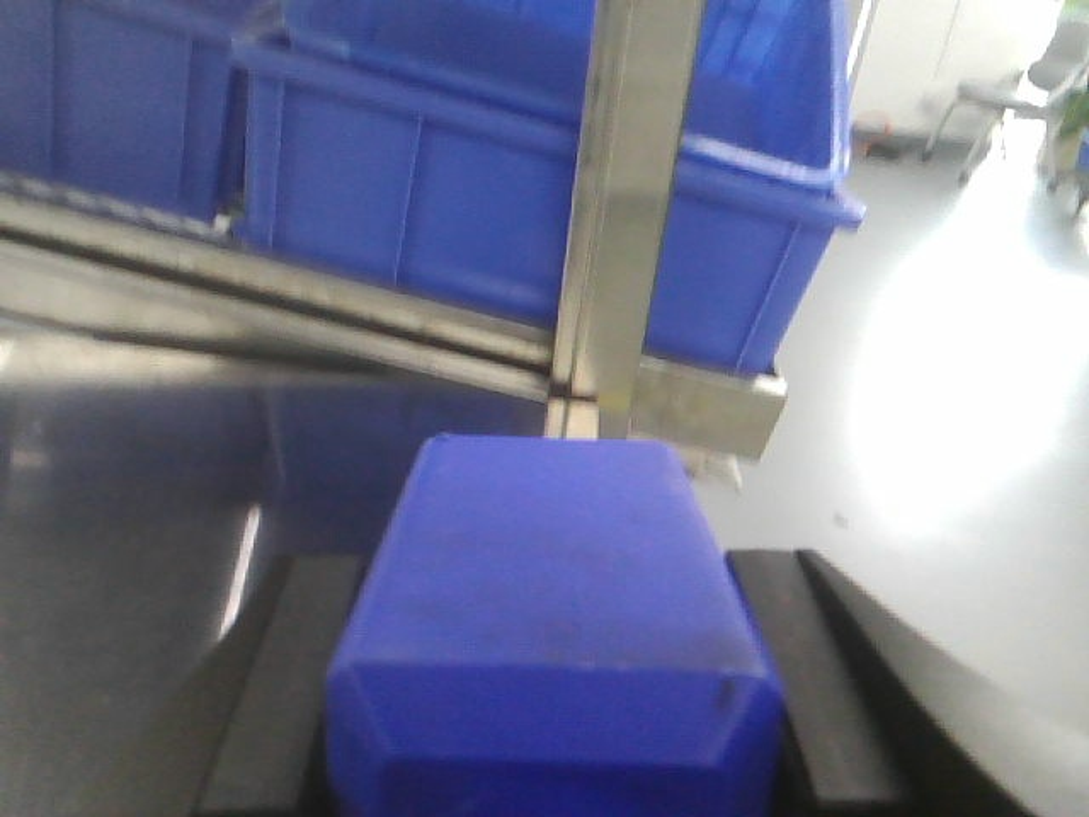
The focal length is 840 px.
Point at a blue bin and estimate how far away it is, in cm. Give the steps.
Pixel: (550, 654)
Edge pixels: (347, 627), (752, 627)
Size in the image = 752 − 347 = 405 px
Real size ≈ 3.9 cm
Distance from the camera = focal length × real size ÷ size in the image = 840 × 3.9 ÷ 405 = 8.1 cm
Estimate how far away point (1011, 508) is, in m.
1.87
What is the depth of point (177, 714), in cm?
8.1
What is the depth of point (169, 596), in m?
0.42
